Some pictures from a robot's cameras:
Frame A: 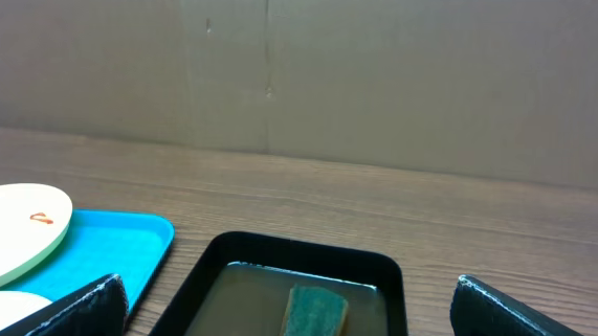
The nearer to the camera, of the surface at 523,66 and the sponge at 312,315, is the sponge at 312,315.
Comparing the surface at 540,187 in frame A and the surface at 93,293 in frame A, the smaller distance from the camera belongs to the surface at 93,293 in frame A.
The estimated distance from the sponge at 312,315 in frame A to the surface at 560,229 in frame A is 15.3 in.
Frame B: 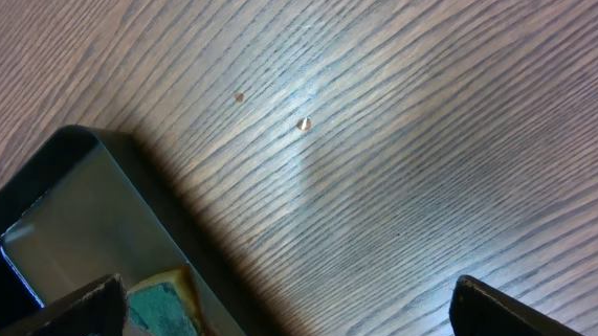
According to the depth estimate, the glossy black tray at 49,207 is 10.7 in from the camera.
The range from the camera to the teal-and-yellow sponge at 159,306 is 9.5 in.
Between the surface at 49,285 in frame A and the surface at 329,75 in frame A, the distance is 18.5 in.
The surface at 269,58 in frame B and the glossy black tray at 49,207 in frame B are 8.7 in apart.
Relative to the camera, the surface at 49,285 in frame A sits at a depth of 12.8 in.
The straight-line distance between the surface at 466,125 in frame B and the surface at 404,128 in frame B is 1.4 in.
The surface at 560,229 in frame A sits 18.3 in from the camera.
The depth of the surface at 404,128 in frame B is 8.6 in.
